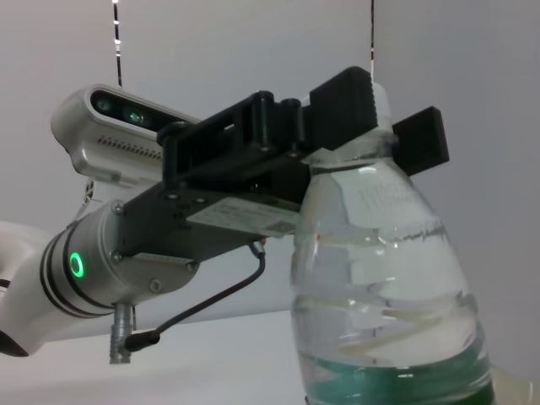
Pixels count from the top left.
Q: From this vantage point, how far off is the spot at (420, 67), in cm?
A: About 71.8 cm.
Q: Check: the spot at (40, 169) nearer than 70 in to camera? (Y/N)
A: Y.
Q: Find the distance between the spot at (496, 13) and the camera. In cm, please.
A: About 57.6 cm.
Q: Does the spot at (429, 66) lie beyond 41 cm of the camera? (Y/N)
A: Y.
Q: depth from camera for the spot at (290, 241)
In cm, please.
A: About 83.7 cm.
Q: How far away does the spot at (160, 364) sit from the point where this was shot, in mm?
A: About 644 mm.
